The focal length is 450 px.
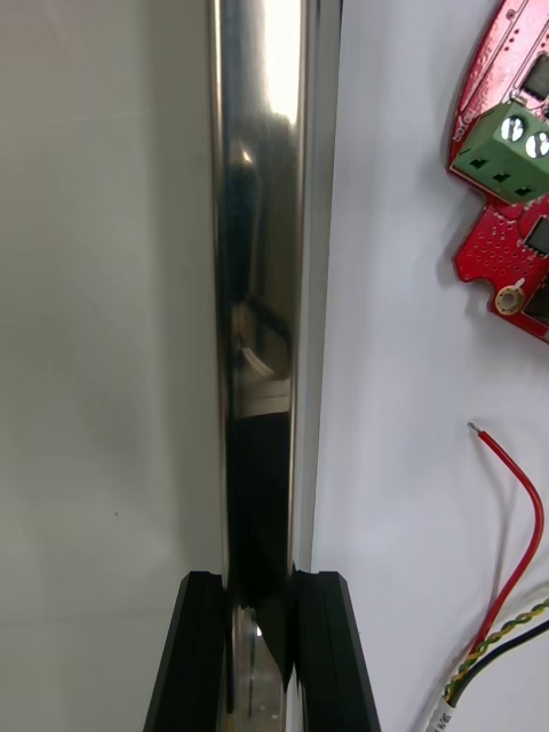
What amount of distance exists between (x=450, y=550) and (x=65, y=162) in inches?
4.84

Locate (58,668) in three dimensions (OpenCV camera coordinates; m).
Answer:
(-0.054, 0.079, 0.117)

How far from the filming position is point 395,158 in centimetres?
8.2

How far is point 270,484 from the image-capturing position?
79 millimetres

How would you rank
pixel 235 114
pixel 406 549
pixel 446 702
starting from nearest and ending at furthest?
pixel 235 114
pixel 406 549
pixel 446 702

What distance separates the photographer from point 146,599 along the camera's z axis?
0.11 metres

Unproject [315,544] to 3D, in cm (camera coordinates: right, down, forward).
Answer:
(1.2, 4.4, 11.0)

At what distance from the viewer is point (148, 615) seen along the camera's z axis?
113 mm

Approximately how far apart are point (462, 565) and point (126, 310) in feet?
0.35

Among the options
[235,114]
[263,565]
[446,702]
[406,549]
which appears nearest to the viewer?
[235,114]

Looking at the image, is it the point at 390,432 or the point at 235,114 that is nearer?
the point at 235,114

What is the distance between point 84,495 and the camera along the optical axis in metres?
0.10

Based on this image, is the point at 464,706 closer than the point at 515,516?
No

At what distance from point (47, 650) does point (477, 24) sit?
164mm

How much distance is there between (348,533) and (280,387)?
55 mm

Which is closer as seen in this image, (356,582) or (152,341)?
(152,341)

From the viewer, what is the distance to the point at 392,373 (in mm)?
96

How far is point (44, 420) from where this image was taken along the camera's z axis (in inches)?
3.64

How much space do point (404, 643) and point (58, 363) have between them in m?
0.12

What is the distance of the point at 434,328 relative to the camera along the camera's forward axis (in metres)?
0.09

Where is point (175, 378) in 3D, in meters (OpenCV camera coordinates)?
(-0.018, 0.003, 0.092)

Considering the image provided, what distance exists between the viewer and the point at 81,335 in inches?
3.44

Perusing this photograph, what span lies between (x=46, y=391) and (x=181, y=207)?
4.5 cm
